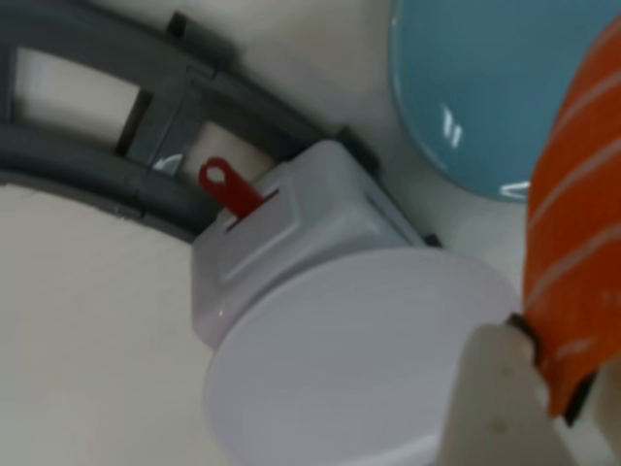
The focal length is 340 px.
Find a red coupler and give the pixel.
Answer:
[228,184]

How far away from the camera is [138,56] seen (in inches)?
7.71

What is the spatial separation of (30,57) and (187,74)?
0.091 meters

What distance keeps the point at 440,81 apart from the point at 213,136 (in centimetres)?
15.1

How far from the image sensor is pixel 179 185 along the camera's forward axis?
0.237 m

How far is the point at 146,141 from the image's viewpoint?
0.220 m

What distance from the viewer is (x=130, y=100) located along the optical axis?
214mm

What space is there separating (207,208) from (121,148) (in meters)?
0.067

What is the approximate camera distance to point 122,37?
7.45 inches

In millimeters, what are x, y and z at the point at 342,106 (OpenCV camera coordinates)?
(42, -105, 239)

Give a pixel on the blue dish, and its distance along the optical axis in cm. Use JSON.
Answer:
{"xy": [484, 86], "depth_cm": 22.0}

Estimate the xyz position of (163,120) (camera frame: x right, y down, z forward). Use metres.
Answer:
(-0.077, -0.086, 0.216)

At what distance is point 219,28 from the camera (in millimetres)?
207

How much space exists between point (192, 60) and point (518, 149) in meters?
0.222

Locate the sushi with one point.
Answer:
(576, 194)

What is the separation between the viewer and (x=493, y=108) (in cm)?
22.5

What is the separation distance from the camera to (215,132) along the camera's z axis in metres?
0.228
